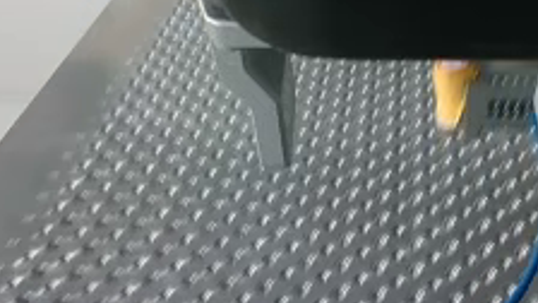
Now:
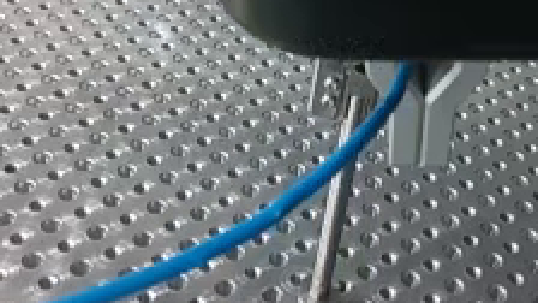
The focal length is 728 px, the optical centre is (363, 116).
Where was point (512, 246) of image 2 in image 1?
out of view
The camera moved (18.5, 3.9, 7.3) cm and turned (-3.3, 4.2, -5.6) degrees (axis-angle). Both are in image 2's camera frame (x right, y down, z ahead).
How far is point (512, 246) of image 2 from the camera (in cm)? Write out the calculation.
Same point in image 1: out of view, so can't triangulate
Depth by eye ≈ 35.8 cm
